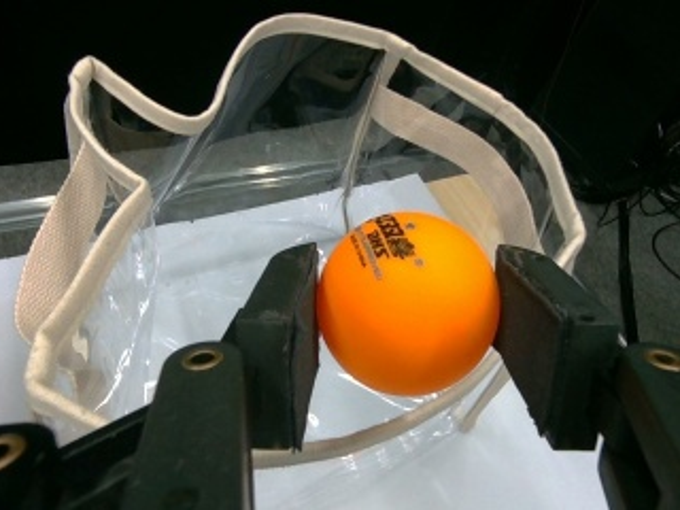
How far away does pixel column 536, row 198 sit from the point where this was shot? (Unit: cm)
It's about 24.6 centimeters away.
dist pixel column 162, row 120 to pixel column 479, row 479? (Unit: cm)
Around 30.7 centimeters, point to point.
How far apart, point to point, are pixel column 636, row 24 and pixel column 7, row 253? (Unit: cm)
I get 172.5 centimeters.
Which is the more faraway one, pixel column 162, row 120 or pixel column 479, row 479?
Pixel column 479, row 479 is more distant.
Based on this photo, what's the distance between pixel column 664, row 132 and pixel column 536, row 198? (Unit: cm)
Straight line: 153.3 centimeters.
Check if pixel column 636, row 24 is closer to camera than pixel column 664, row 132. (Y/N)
Y
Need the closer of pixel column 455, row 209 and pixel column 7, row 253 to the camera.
I'd say pixel column 455, row 209.
